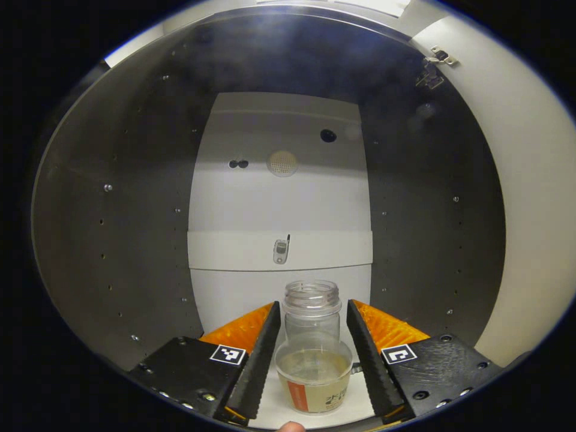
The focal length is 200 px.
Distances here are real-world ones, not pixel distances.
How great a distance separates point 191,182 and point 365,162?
33.3 centimetres

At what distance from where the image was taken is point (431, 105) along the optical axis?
0.155 meters

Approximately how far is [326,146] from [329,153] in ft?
0.054

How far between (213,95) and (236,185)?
250 millimetres

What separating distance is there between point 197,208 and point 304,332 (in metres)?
0.274

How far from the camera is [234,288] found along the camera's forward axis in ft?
0.983

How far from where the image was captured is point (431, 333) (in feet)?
0.493

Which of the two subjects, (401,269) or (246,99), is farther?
(246,99)

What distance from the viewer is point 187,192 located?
0.984 feet

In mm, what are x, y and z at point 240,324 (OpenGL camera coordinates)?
(-35, -81, -107)

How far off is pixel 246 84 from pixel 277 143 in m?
0.195

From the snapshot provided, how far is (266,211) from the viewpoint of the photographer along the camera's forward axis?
1.033 ft

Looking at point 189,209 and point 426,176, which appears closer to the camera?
point 426,176

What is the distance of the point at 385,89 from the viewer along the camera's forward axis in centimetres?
24.3

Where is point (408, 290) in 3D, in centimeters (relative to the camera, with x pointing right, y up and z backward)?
(16.8, -12.3, -21.4)

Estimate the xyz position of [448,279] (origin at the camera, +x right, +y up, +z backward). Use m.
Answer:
(0.175, -0.083, -0.147)

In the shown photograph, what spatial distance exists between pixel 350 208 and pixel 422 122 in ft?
0.683

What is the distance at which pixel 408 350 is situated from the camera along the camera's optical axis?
5.3 centimetres

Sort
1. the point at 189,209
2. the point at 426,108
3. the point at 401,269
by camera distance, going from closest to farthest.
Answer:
1. the point at 426,108
2. the point at 401,269
3. the point at 189,209

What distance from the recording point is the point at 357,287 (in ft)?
1.049

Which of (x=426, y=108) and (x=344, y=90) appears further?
(x=344, y=90)

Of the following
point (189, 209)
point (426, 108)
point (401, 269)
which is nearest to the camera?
point (426, 108)

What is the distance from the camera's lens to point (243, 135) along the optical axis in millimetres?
325
